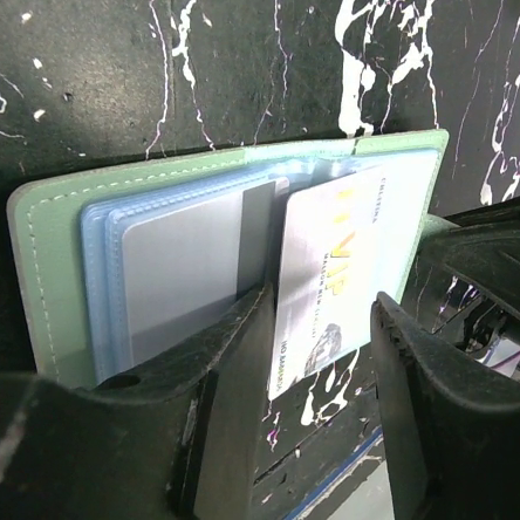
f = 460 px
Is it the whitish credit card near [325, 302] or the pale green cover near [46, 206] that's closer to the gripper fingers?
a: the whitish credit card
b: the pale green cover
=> a: the whitish credit card
